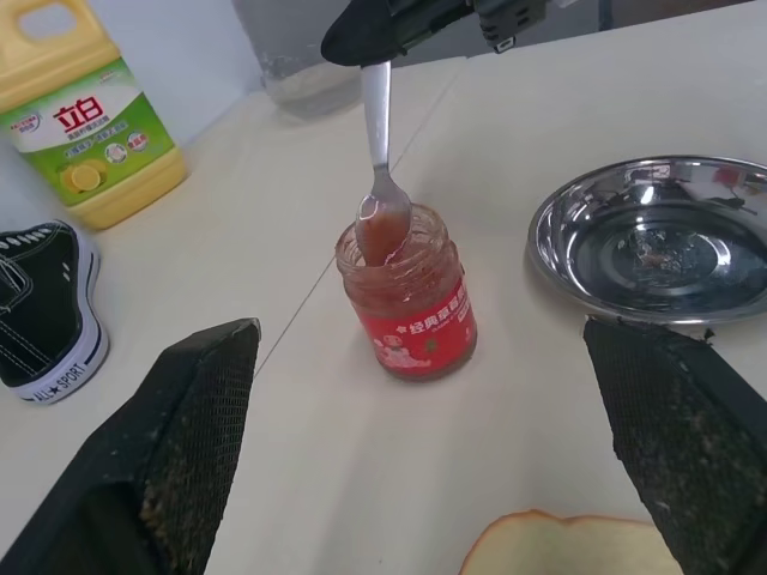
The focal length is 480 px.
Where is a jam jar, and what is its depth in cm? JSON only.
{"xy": [411, 304], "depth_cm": 21.4}
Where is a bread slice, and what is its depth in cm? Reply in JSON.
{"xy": [525, 544], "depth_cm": 17.9}
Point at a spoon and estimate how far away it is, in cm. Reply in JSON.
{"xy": [381, 227], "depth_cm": 20.7}
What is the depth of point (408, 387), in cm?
25.8
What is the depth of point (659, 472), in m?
0.074
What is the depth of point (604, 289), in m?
0.255
